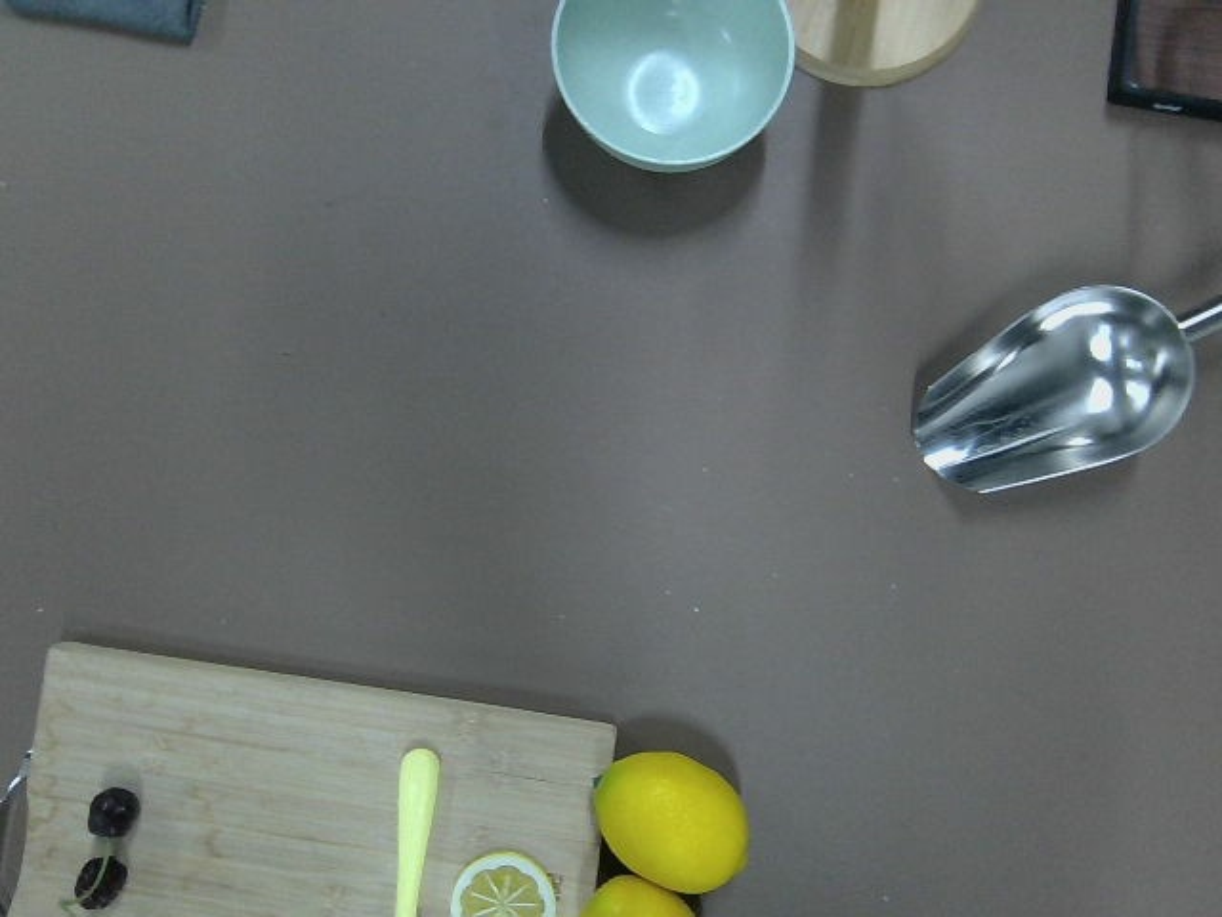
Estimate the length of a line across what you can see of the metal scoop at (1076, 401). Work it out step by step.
Actual span ≈ 9.5 cm
Edge pixels: (1049, 303), (1094, 465)
Apparent span = √((1094 - 1049)² + (465 - 303)²) = 168 px
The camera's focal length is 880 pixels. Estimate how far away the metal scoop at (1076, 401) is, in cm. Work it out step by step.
Depth = focal length × actual span / apparent span = 880 × 9.5 / 168 = 49.8 cm
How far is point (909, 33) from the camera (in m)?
0.535
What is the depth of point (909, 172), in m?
0.539
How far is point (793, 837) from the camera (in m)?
0.515
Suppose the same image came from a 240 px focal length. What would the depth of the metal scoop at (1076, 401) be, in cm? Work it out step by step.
Depth = focal length × actual span / apparent span = 240 × 9.5 / 168 = 13.6 cm
